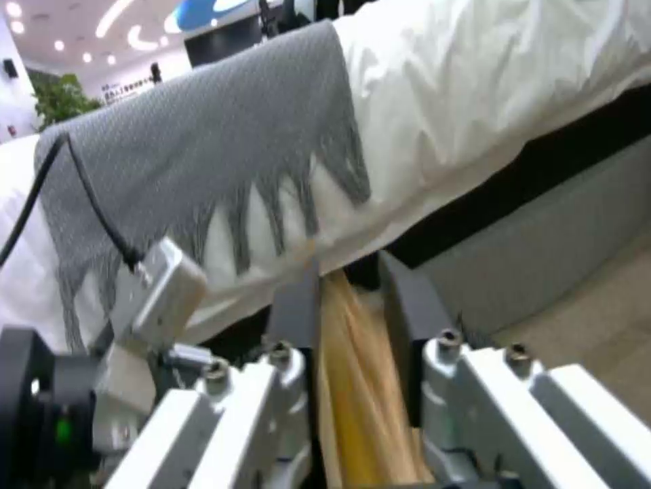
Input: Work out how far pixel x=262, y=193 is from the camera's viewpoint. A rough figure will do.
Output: Close to 0.49 m.
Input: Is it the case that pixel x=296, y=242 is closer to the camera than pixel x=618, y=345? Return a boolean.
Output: true
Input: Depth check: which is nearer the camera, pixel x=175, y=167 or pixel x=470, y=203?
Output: pixel x=175, y=167
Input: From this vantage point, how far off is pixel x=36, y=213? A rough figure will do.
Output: Somewhere near 0.43 m.
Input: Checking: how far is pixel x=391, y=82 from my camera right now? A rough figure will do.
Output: It's about 0.50 m away.
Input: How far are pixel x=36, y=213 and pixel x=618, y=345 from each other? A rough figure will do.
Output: 0.95 m or so.
